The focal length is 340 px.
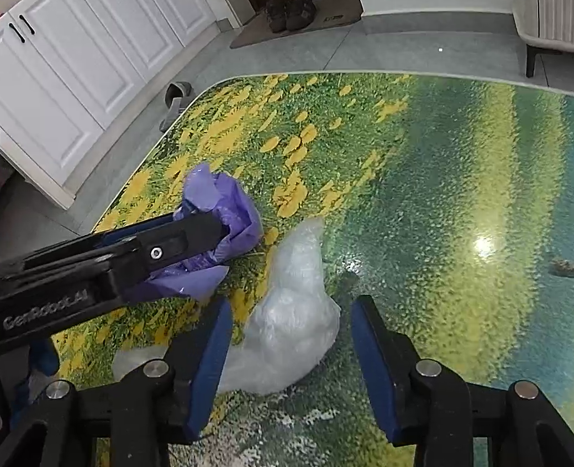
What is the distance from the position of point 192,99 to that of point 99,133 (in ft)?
1.862

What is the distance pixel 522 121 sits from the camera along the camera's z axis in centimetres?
15.5

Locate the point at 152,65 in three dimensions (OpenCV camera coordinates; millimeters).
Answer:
(-747, -918, 1611)

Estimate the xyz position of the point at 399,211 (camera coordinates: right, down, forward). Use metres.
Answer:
(0.056, -0.011, 0.162)

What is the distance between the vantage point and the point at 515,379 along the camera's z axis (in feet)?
0.325

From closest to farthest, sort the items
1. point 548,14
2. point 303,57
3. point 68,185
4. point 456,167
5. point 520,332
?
point 520,332 → point 456,167 → point 548,14 → point 303,57 → point 68,185

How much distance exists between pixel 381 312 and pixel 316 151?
11.2 cm

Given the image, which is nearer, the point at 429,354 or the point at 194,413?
the point at 194,413

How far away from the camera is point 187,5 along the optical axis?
1666 mm

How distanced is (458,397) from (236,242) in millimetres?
120

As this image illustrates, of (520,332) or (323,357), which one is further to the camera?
(323,357)

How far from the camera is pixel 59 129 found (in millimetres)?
1272

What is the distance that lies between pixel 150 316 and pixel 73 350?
0.083m

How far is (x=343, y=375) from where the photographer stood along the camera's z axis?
0.428 ft

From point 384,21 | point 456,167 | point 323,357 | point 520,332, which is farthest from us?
point 384,21

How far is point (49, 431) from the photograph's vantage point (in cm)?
5.1

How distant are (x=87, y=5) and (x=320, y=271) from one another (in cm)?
182.3

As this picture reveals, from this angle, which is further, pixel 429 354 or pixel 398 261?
pixel 398 261

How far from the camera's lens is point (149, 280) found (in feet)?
0.462

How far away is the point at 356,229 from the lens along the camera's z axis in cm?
16.7

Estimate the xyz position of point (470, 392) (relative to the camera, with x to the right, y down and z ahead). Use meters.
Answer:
(0.046, 0.041, 0.070)

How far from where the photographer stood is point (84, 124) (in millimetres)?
1379

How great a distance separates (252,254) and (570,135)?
7.75 inches
